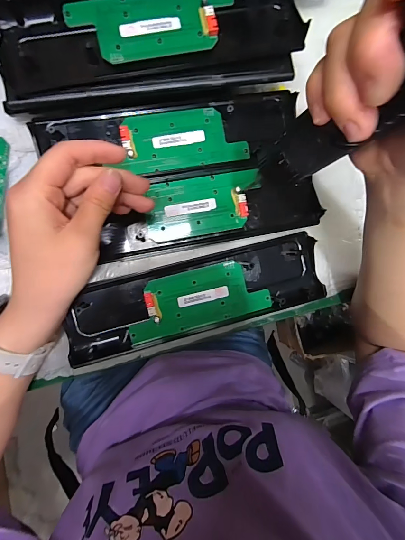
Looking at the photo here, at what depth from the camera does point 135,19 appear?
0.250 m

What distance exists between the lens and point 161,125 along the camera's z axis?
0.943 ft

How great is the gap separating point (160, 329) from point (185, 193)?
0.428 ft

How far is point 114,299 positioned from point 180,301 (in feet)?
0.205

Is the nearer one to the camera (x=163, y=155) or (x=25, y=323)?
(x=25, y=323)

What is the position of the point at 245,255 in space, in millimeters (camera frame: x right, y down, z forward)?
(43, -15, 305)

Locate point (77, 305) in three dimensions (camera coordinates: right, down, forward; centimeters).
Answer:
(-11.5, 3.3, 28.1)

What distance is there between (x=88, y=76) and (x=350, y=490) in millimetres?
377

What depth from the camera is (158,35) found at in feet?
0.822

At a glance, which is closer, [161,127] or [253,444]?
[253,444]

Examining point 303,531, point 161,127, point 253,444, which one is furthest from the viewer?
point 161,127

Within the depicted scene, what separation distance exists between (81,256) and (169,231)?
0.102 m

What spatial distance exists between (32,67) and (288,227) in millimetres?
262

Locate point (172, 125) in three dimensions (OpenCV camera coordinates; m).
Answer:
(-0.028, -0.136, 0.289)

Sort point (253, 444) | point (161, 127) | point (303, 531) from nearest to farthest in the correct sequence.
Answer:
1. point (303, 531)
2. point (253, 444)
3. point (161, 127)

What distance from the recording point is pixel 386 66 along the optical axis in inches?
4.59

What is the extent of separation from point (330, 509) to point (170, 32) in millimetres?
375

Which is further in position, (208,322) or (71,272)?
(208,322)

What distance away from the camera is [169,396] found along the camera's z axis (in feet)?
1.291

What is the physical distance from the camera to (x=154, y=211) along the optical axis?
28.6cm

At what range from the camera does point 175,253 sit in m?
0.298

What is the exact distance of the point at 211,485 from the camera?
0.242 metres

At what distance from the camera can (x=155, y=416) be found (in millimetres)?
381
